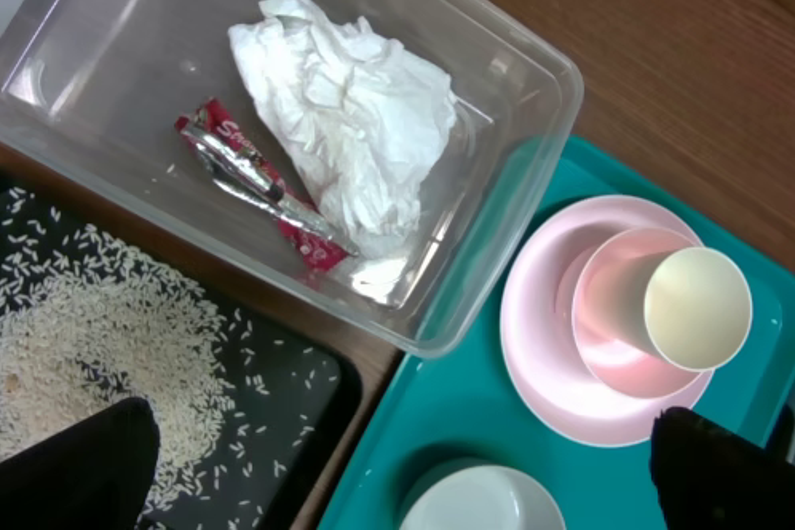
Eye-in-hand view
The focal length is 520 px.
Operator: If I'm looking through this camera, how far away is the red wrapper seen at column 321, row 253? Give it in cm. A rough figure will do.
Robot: Approximately 34 cm.
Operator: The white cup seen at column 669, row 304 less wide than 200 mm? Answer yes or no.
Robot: Yes.
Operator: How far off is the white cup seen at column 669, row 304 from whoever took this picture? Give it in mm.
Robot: Approximately 326 mm.
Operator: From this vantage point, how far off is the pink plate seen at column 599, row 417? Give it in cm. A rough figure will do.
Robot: Approximately 39 cm.
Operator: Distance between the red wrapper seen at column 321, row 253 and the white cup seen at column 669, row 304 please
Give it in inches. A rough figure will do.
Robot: Approximately 9 in.
